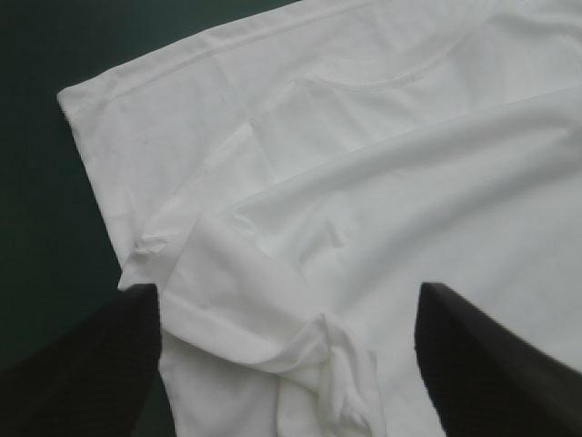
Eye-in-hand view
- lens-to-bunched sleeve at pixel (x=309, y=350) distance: 30 cm
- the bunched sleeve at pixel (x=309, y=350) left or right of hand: right
